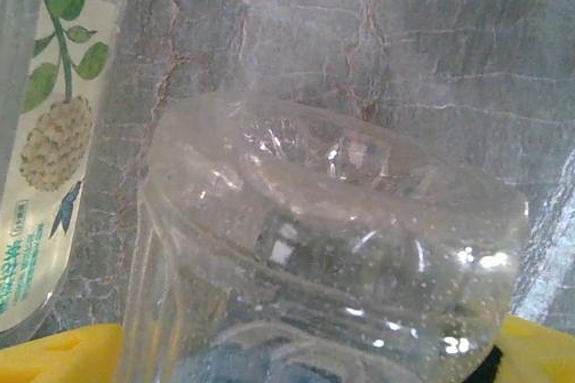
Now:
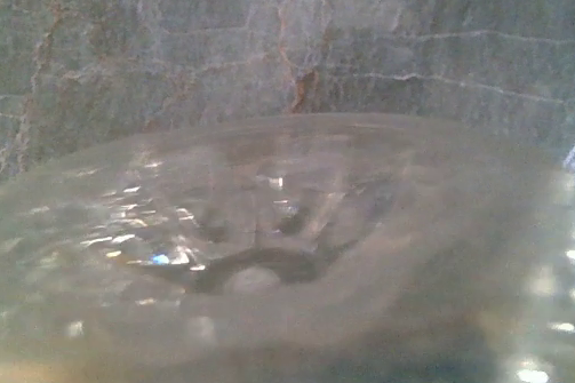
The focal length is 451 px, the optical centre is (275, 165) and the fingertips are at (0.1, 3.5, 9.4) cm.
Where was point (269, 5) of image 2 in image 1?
[340, 54]
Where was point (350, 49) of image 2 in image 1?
[402, 87]
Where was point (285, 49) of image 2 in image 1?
[352, 87]
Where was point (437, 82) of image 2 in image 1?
[467, 110]
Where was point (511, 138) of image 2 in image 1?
[523, 150]
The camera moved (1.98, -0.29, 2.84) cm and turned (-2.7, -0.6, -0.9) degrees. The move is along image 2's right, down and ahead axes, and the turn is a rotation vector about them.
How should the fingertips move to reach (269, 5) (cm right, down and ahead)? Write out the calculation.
Same point in image 1: (340, 54)
Lens distortion: small
Corrected for the turn = (340, 54) rotated by (2.7, 0.6, 0.9) degrees = (348, 32)
Parallax in x = 348 − 269 = 79 px
Pixels from centre = 348 − 275 = 73 px
Depth = (focal length × move right − pixels from centre × move ahead) / parallax = (451 × 1.98 − 73 × 2.84) / 79 = (892.98 − 207.32) / 79 = 685.66 / 79 = 8.7 cm
Right of the camera = (x − centre x) × depth / focal length = (269 − 275) × 8.7 / 451 = -0.1 cm
Down from the camera = (y − centre y) × depth / focal length = (5 − 165) × 8.7 / 451 = -3.1 cm
From the fingertips = (right, down, depth) − fingertips = (-0.1, -3.1, 8.7) − (0.1, 3.5, 9.4) = (-0.2, -6.6, -0.7) cm
Between the fingers? no
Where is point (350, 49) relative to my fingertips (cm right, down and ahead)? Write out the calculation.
Same point in image 1: (402, 87)
Lens distortion: small
Corrected for the turn = (402, 87) rotated by (2.7, 0.6, 0.9) degrees = (410, 67)
Parallax in x = 410 − 350 = 60 px
Pixels from centre = 410 − 275 = 135 px
Depth = (focal length × move right − pixels from centre × move ahead) / parallax = (451 × 1.98 − 135 × 2.84) / 60 = (892.98 − 383.4) / 60 = 509.58 / 60 = 8.5 cm
Right of the camera = (x − centre x) × depth / focal length = (350 − 275) × 8.5 / 451 = 1.4 cm
Down from the camera = (y − centre y) × depth / focal length = (49 − 165) × 8.5 / 451 = -2.2 cm
From the fingertips = (right, down, depth) − fingertips = (1.4, -2.2, 8.5) − (0.1, 3.5, 9.4) = (1.3, -5.7, -0.9) cm
Between the fingers? no
